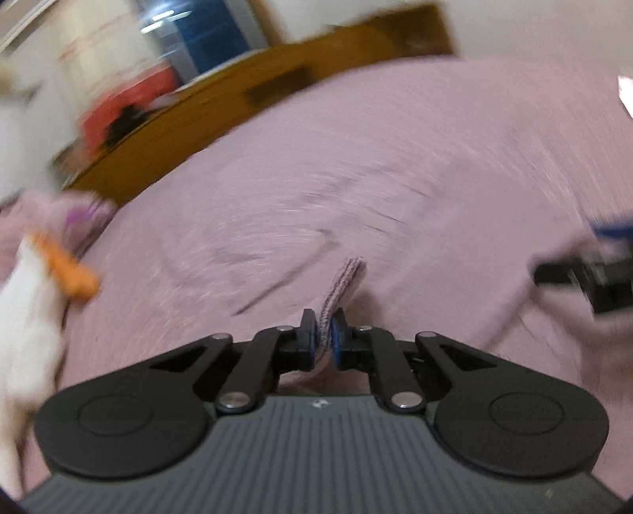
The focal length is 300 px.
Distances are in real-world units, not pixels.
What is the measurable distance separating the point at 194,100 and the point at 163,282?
1895mm

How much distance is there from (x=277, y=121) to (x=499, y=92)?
750mm

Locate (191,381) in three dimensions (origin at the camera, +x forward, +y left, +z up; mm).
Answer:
(63, 33, -35)

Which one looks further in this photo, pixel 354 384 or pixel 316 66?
pixel 316 66

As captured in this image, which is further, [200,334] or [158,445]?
[200,334]

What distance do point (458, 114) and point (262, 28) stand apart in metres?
2.526

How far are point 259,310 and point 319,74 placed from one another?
7.441 ft

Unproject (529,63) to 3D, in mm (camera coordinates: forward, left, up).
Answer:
(548, -587, 509)

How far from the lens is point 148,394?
0.054 meters

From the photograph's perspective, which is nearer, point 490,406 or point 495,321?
point 490,406

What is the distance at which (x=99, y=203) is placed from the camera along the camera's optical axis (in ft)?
3.778

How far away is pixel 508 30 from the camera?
1.164m

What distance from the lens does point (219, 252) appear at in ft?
1.320

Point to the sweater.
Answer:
(343, 284)

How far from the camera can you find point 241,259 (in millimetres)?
366

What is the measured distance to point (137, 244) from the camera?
614 mm

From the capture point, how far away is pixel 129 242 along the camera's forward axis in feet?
2.152

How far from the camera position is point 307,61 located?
196.6 cm
